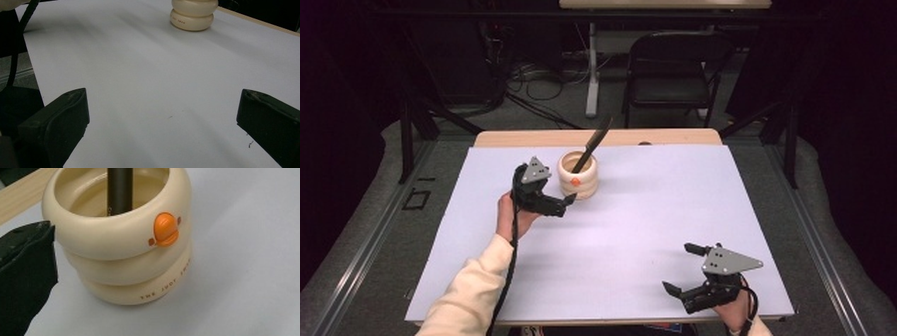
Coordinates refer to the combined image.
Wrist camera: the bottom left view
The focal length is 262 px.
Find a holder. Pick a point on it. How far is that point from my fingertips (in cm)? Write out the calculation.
Where the fingertips would meet: at (187, 234), depth ~ 11.2 cm
Holder: at (121, 239), depth ~ 14.9 cm
Forward = object depth - fingertip depth = 14.9 - 11.2 = 3.7 cm
Right of the fingertips ~ -3.4 cm
Down from the fingertips ~ 0.4 cm
Straight-line distance = sqrt(forward**2 + right**2 + down**2) = sqrt(3.7**2 + (-3.4)**2 + 0.4**2) = 5.0 cm
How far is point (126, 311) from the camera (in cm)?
21.2
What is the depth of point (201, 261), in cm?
23.7
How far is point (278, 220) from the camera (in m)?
0.261
